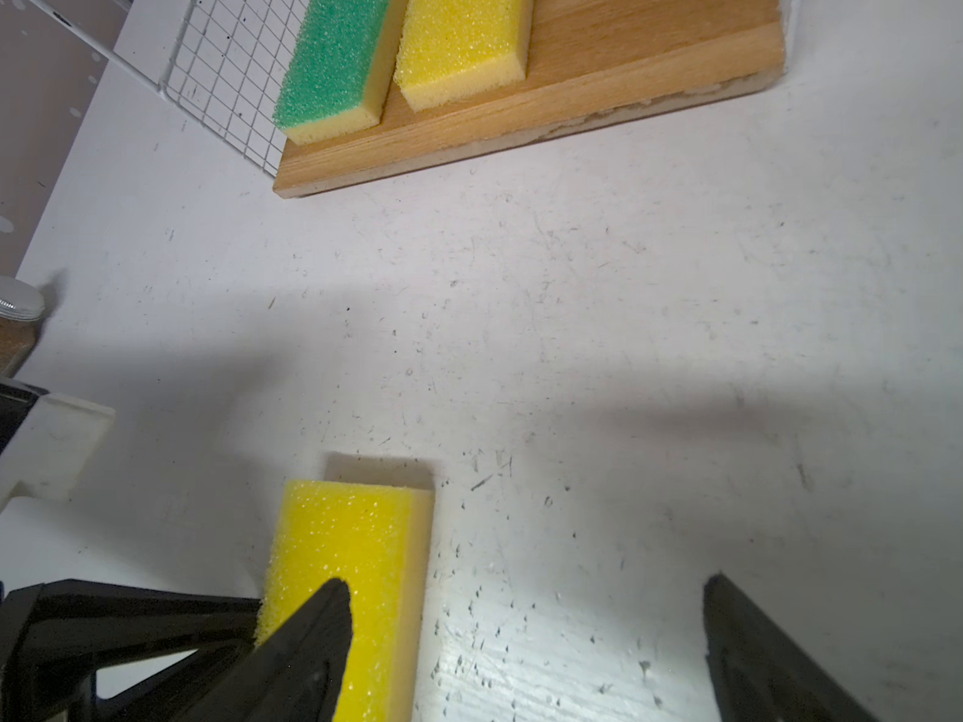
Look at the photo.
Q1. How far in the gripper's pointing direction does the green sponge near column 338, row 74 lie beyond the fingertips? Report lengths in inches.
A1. Approximately 8.8 inches.

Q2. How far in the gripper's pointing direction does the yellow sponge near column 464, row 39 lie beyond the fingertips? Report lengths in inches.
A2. Approximately 7.5 inches.

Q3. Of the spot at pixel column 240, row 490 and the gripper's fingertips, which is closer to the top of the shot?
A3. The spot at pixel column 240, row 490 is nearer the top of the shot than the gripper's fingertips.

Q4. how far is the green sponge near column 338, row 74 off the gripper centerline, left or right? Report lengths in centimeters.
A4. About 10.6 centimeters to the left.

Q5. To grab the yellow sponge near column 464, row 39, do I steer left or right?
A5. It's left for the yellow sponge near column 464, row 39.

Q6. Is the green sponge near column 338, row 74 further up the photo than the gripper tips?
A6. Yes.

